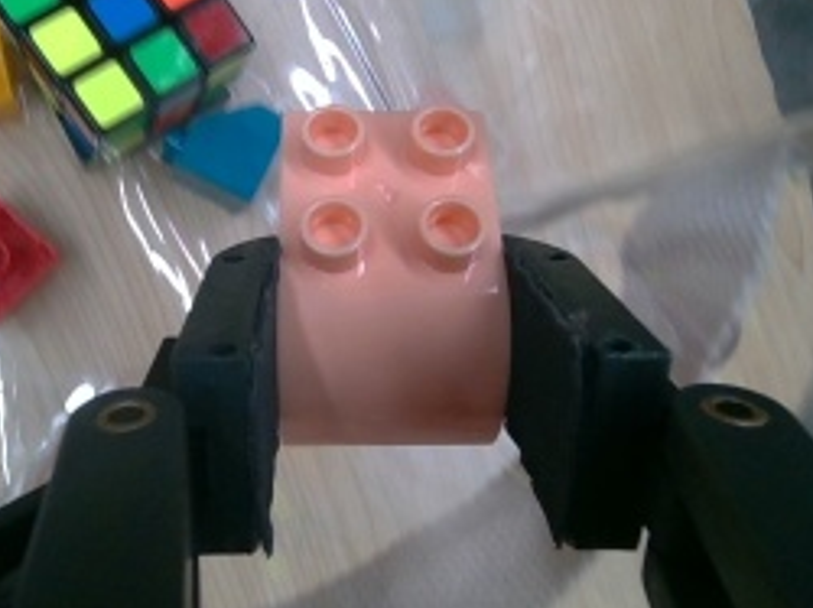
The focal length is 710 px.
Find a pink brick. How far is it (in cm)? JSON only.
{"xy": [391, 268], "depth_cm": 9.8}
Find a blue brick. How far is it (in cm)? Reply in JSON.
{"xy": [222, 147], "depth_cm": 24.3}
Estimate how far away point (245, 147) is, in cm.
24.4
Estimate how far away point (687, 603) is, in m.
0.07
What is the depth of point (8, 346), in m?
0.24
